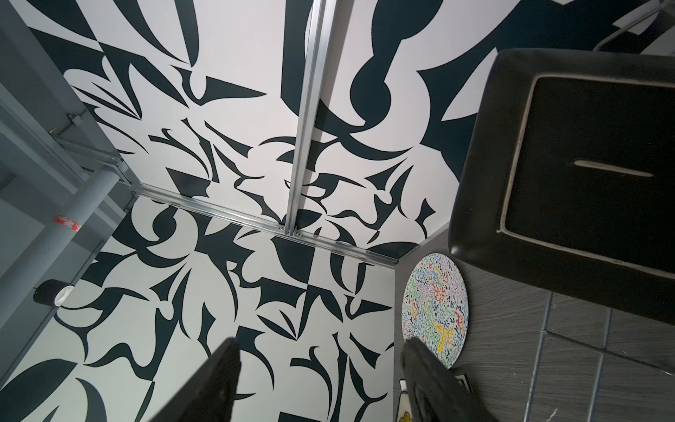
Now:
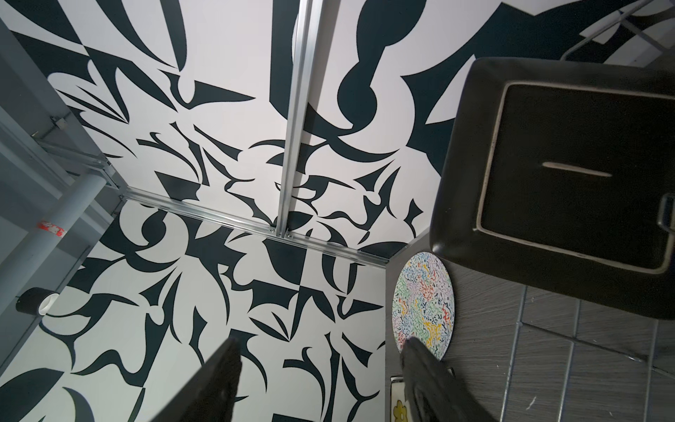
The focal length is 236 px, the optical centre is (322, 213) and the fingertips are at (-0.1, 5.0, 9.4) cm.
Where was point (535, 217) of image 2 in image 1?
[565, 220]
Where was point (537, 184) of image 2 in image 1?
[568, 184]
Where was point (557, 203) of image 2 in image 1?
[590, 205]
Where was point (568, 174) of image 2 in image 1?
[603, 174]
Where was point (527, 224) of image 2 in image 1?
[555, 227]
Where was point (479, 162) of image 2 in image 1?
[503, 160]
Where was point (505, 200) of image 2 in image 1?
[532, 201]
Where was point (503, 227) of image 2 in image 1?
[530, 229]
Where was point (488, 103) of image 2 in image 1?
[514, 97]
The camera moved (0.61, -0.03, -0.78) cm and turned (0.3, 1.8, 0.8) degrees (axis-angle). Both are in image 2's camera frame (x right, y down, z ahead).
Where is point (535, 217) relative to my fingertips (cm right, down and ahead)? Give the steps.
In image 1: (565, 220)
Lens distortion: small
With the camera's turn undone = (565, 220) rotated by (-0.3, -1.8, -0.8) degrees = (550, 218)
Disparity in x = 550 - 535 = 15 px
Pixels from centre = 550 - 322 = 228 px
Depth = (focal length · move right - pixels from centre · move ahead) / disparity = (236 · 0.61 - 228 · (-0.78)) / 15 = (143.96 - (-177.84)) / 15 = 321.8 / 15 = 21.5 cm
Right of the camera = (x - centre x) · depth / focal length = (535 - 322) · 21.5 / 236 = 19.4 cm
Down from the camera = (y - centre y) · depth / focal length = (217 - 213) · 21.5 / 236 = 0.4 cm
From the fingertips = (right, down, depth) - fingertips = (19.4, 0.4, 21.5) - (-0.1, 5.0, 9.4) = (19.5, -4.6, 12.1) cm
If I closed now, would that point be between the fingertips? no
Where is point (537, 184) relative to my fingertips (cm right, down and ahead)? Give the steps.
In image 1: (568, 184)
Lens distortion: small
With the camera's turn undone = (568, 184) rotated by (-0.3, -1.8, -0.8) degrees = (552, 183)
Disparity in x = 552 - 537 = 15 px
Pixels from centre = 552 - 322 = 230 px
Depth = (focal length · move right - pixels from centre · move ahead) / disparity = (236 · 0.61 - 230 · (-0.78)) / 15 = (143.96 - (-179.4)) / 15 = 323.36 / 15 = 21.6 cm
Right of the camera = (x - centre x) · depth / focal length = (537 - 322) · 21.6 / 236 = 19.7 cm
Down from the camera = (y - centre y) · depth / focal length = (184 - 213) · 21.6 / 236 = -2.7 cm
From the fingertips = (right, down, depth) - fingertips = (19.7, -2.7, 21.6) - (-0.1, 5.0, 9.4) = (19.8, -7.7, 12.2) cm
If I closed now, would that point be between the fingertips? no
